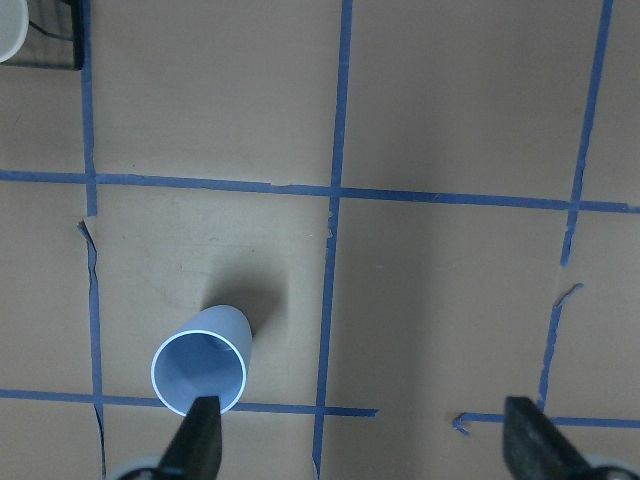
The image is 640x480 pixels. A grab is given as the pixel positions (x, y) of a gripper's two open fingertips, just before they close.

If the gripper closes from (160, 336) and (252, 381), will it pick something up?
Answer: Yes

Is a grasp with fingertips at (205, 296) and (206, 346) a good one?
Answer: Yes

